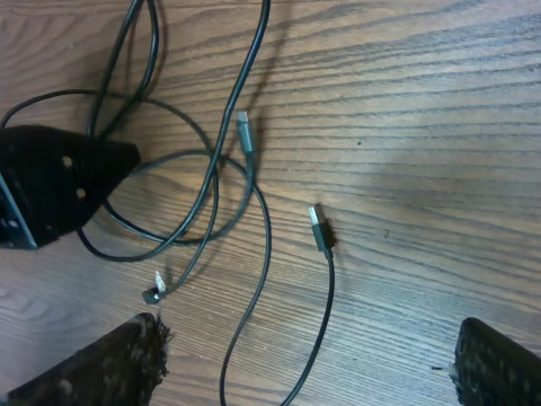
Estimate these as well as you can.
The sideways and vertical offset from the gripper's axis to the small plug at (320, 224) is 0.2 centimetres to the right and 4.7 centimetres down.
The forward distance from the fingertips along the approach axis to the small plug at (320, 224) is 14.9 centimetres.
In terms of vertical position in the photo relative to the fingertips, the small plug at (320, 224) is further up.
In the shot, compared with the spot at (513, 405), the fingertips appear higher.
